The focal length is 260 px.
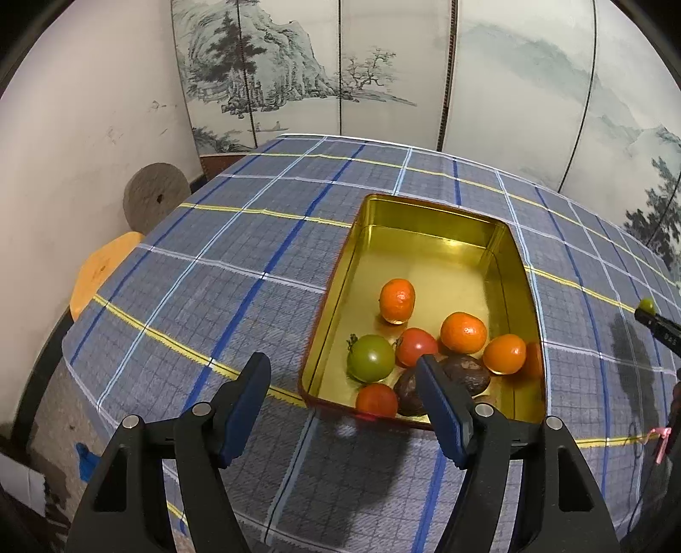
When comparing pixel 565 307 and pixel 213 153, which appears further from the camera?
pixel 213 153

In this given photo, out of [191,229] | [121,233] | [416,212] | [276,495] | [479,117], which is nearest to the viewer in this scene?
[276,495]

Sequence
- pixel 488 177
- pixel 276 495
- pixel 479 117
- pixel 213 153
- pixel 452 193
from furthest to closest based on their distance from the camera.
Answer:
1. pixel 213 153
2. pixel 479 117
3. pixel 488 177
4. pixel 452 193
5. pixel 276 495

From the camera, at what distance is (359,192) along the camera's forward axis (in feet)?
1.253

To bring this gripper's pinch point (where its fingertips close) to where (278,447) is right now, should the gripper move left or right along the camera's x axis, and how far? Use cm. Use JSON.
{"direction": "left", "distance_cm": 4.6}

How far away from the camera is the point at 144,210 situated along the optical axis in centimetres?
112.2

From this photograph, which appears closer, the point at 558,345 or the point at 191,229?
the point at 558,345

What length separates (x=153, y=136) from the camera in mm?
1045

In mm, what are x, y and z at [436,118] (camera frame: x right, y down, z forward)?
(328, -582, 716)

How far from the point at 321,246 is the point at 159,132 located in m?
1.579

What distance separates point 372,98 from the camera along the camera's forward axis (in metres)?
0.826

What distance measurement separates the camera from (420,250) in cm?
29.4

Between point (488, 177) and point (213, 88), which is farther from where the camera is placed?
point (213, 88)

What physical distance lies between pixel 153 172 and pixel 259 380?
5.227 feet

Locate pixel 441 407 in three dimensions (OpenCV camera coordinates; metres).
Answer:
(0.035, 0.042, 0.080)

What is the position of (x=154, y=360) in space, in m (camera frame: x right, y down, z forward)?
(-0.184, 0.072, 0.203)

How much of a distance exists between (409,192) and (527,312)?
0.875ft

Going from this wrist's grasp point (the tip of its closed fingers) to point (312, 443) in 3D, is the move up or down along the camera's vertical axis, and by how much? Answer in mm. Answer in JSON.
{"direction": "down", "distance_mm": 80}

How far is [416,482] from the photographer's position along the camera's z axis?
0.144m

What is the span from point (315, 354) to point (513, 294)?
204 millimetres

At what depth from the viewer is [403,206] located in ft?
0.944

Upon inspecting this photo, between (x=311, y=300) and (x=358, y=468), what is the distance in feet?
0.515

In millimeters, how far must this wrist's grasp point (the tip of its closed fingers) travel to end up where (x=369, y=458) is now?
95

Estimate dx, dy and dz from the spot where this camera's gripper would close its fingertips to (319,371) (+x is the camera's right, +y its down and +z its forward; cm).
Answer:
(-1.6, 2.9, 6.2)

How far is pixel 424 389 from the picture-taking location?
99 millimetres

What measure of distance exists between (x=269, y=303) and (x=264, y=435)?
0.125 m

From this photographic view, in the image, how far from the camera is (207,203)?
379mm
